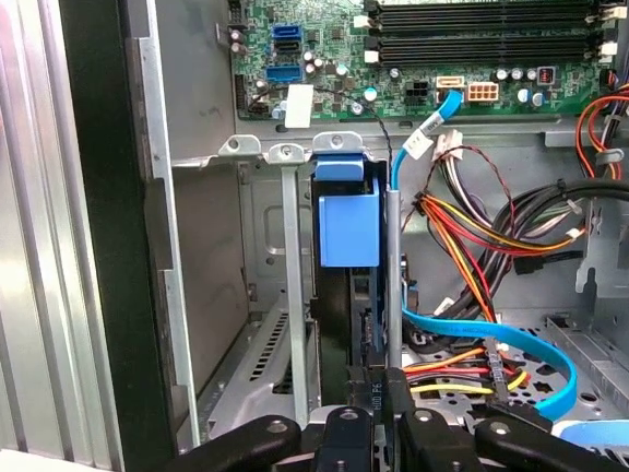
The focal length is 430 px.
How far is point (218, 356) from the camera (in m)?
0.241
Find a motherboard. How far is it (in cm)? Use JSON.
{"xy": [384, 28], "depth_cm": 26.6}
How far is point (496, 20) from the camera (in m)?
0.264
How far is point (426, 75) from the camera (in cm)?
27.6
